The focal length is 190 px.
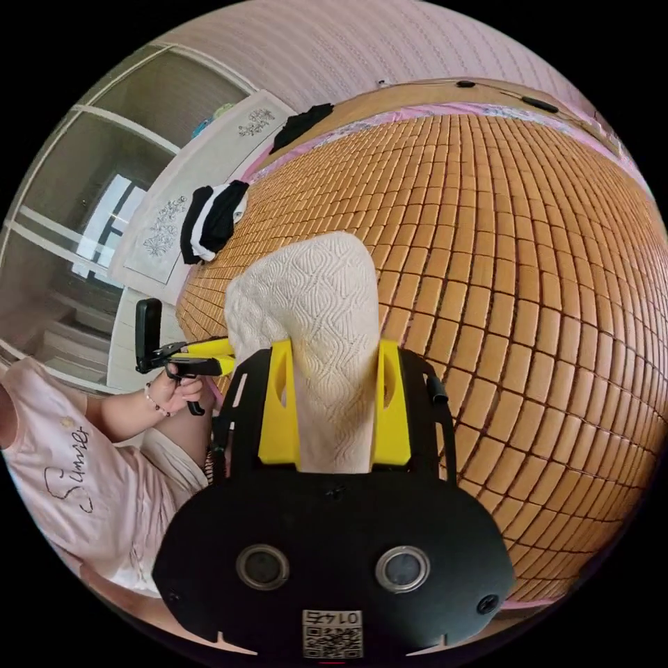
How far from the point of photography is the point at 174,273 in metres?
0.97

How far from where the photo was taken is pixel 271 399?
0.08 metres

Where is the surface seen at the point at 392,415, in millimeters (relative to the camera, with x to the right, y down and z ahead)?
(23, 29, 72)

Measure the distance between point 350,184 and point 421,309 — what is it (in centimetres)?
32.3

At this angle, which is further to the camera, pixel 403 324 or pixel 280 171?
pixel 280 171

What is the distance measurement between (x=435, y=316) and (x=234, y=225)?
32.97 inches

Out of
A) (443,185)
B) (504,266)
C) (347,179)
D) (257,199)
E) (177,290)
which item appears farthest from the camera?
(177,290)

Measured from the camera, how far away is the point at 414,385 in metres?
0.08

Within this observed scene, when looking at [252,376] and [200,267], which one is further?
[200,267]

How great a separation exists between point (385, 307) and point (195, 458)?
572 millimetres

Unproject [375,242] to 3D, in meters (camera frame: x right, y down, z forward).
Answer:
(0.055, -0.133, 0.244)

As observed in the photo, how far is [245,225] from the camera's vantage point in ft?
1.88

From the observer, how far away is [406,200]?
0.24 metres

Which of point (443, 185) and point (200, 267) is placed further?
point (200, 267)

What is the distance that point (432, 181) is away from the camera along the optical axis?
0.719 feet

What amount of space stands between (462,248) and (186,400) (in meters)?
0.46

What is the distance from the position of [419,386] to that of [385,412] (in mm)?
23

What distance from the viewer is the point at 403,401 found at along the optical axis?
0.08m

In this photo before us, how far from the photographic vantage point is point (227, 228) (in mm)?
609

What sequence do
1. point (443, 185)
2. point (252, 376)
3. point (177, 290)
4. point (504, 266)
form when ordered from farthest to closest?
point (177, 290)
point (443, 185)
point (504, 266)
point (252, 376)

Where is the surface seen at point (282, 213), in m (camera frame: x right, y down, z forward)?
(-0.138, -0.334, 0.441)

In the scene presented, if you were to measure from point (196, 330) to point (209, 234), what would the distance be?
364mm

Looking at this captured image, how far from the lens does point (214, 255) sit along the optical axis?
0.62 m
